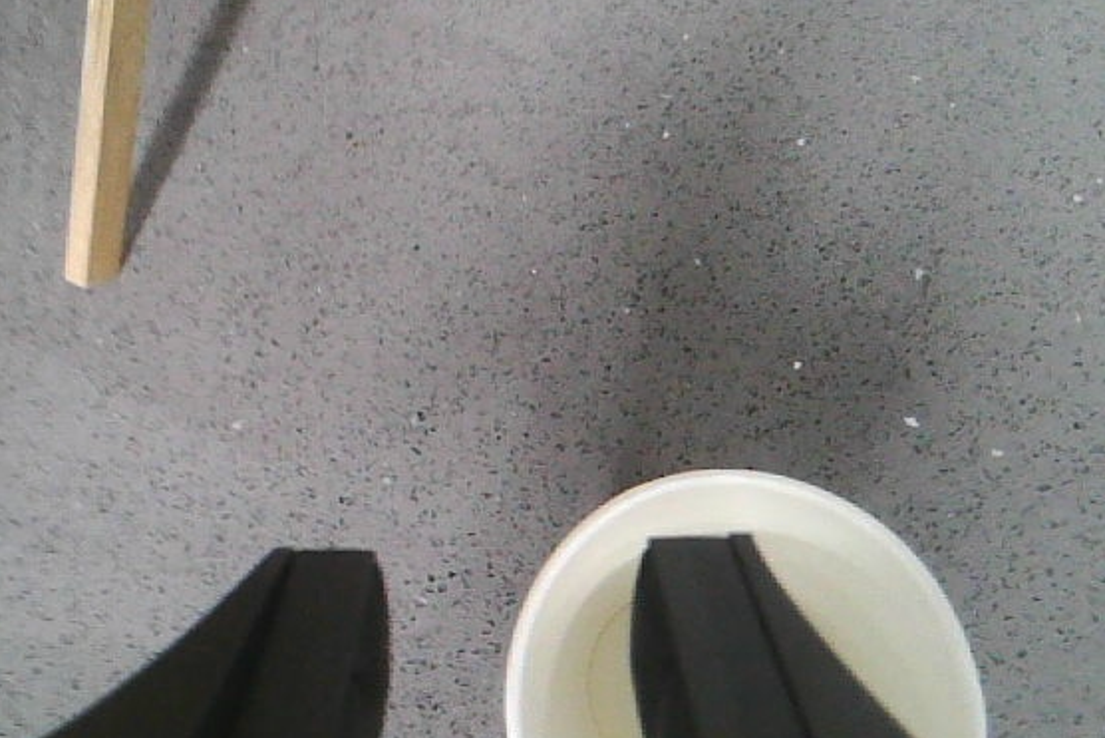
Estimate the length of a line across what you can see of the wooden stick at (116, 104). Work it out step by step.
Physical size ≈ 2.0 cm
Edges: (79, 101), (139, 106)
Size in pixels = √((139 - 79)² + (106 - 101)²) = 60 px
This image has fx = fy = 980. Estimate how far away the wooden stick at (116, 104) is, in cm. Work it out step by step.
Distance from the camera = focal length · physical size / size in pixels = 980 · 2.0 / 60 = 32.7 cm
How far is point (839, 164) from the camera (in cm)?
36.0
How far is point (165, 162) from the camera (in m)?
0.382
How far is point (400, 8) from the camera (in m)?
0.398
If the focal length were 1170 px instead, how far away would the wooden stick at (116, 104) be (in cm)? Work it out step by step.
Distance from the camera = focal length · physical size / size in pixels = 1170 · 2.0 / 60 = 39.0 cm
